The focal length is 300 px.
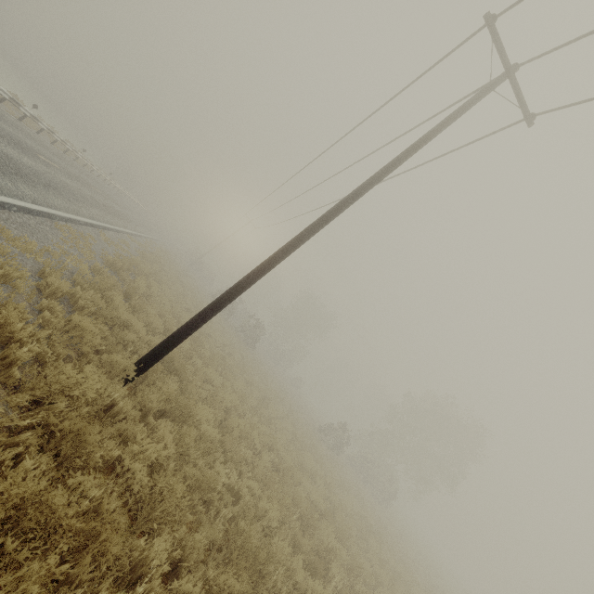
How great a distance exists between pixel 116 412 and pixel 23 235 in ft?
17.3

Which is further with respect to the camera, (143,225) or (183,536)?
(143,225)

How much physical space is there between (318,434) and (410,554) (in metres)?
10.0

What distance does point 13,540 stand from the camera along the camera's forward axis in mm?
2570

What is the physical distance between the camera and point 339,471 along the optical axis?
20.8 metres

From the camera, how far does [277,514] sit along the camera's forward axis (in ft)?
21.7

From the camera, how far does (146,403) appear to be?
5.92m

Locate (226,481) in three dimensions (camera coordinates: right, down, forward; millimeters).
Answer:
(-1463, 3845, 6199)

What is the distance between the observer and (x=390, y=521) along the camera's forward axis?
2448 cm

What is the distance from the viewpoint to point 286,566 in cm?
573

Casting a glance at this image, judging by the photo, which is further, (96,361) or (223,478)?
(223,478)

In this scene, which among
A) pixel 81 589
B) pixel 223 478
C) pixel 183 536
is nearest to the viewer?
pixel 81 589

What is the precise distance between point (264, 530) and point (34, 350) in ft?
20.3

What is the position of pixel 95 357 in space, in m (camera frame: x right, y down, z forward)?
(-3.87, 1.16, 5.69)

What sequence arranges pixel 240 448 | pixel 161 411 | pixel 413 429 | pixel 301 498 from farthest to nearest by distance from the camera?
pixel 413 429
pixel 301 498
pixel 240 448
pixel 161 411

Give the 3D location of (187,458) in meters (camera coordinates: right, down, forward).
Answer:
(-2.25, 3.35, 6.14)

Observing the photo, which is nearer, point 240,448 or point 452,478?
point 240,448

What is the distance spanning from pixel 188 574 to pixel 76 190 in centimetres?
1741

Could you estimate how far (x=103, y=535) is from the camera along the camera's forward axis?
2.89 m

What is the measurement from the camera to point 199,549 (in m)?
4.45

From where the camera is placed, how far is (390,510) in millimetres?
30797

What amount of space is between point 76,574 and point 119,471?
55.6 inches
